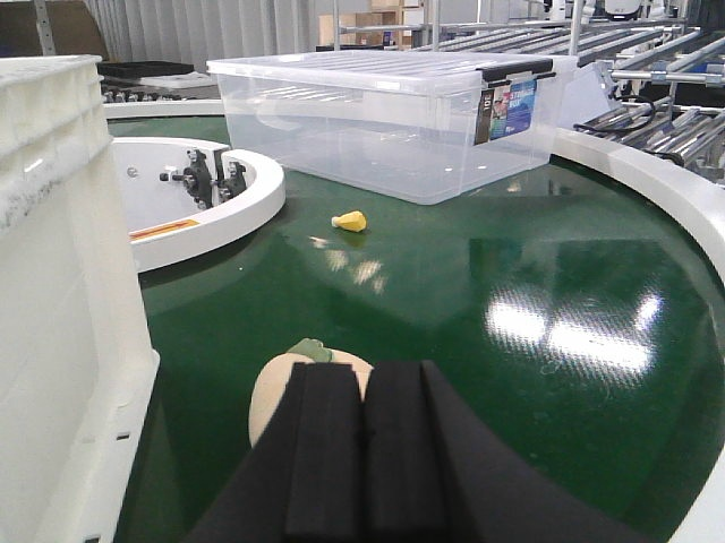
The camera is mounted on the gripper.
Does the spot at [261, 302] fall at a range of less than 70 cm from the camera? yes
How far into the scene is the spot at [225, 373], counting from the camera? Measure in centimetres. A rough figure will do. About 42 cm from the camera.
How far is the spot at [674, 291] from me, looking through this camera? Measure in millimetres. Roughly 526 mm from the viewpoint.
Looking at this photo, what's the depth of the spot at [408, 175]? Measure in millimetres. Roughly 782 mm from the viewpoint.
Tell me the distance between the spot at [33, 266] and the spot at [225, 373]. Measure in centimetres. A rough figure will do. roughly 19 cm
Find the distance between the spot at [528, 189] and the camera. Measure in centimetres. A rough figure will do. The camera is 83 cm from the spot at [528, 189].
